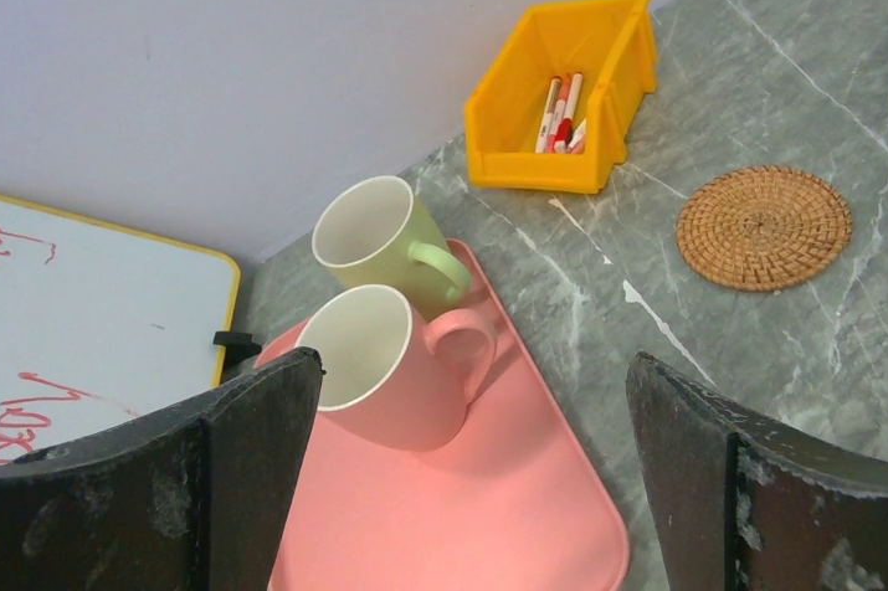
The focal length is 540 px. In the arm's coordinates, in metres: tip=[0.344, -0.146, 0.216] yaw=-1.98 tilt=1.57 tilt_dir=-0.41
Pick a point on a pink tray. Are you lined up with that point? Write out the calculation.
Pink tray: pixel (465, 517)
Going straight down, the gripper lands at: (613, 539)
Offset right in the image ~ -0.091 m
Offset up in the image ~ 0.022 m
Image right, in the arm's axes = (cos(yaw), sin(yaw)) = (cos(-1.98), sin(-1.98)) = (-0.398, -0.917)
Image up, in the arm's axes = (-sin(yaw), cos(yaw)) = (0.917, -0.398)
Move = offset right * image right + offset up * image up = -0.091 * (-0.398, -0.917) + 0.022 * (0.917, -0.398) = (0.056, 0.075) m
New position = tip + move = (0.344, -0.146) + (0.056, 0.075) = (0.400, -0.071) m
Length of the move = sqrt(0.056**2 + 0.075**2) = 0.094 m
Lined up (within 0.02 m)? 0.094 >= 0.02, so no
